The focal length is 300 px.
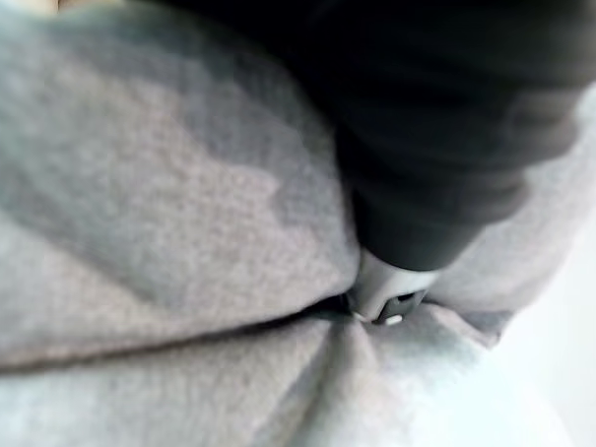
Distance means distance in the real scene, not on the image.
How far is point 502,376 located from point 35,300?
0.11 m

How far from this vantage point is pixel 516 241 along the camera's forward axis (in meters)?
0.08

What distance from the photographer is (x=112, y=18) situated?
4.7 cm

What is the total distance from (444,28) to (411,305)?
0.219 feet

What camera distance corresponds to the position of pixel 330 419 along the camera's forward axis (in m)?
0.06

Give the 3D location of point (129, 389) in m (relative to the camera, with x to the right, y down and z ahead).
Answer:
(-0.029, 0.029, 0.051)

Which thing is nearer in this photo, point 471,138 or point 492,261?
point 471,138

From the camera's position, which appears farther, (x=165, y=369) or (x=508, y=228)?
(x=508, y=228)

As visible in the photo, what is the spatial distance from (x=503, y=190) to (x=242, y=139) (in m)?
0.05

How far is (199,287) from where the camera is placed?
0.187 feet

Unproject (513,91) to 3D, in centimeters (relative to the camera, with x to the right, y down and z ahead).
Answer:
(3.5, -2.2, 4.9)

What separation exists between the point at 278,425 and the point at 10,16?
80 mm

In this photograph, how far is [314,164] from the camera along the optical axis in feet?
0.20

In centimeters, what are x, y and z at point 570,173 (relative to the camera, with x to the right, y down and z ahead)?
(6.6, -1.2, 7.2)

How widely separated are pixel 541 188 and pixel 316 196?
57 millimetres

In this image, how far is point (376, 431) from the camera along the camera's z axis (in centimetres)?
6.0

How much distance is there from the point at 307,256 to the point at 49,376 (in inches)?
1.94

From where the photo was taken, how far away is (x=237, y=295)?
0.06m

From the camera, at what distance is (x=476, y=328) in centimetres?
10.0

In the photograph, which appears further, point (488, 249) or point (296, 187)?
point (488, 249)

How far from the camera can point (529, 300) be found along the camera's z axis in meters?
0.10
